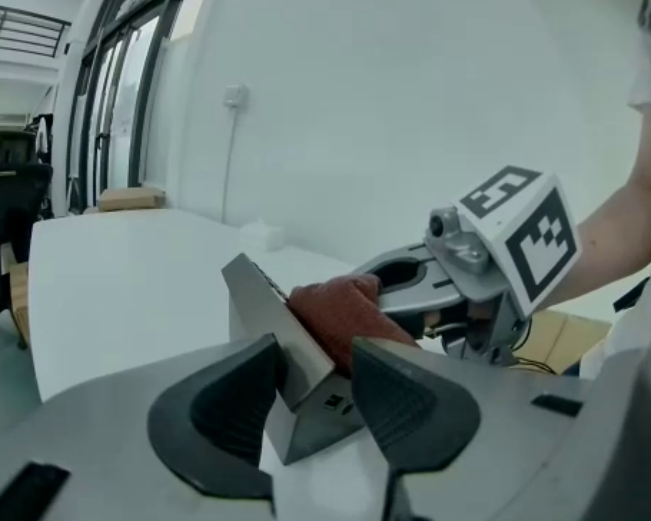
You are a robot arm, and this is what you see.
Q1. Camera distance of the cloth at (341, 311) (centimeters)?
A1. approx. 12.7 cm

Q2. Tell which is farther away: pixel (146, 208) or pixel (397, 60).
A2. pixel (146, 208)

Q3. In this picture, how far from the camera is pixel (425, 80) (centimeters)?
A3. approx. 44.6 cm

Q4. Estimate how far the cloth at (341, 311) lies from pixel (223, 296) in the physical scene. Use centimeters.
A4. approx. 26.5 cm

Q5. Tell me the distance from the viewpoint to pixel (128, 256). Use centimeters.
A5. approx. 35.2 cm

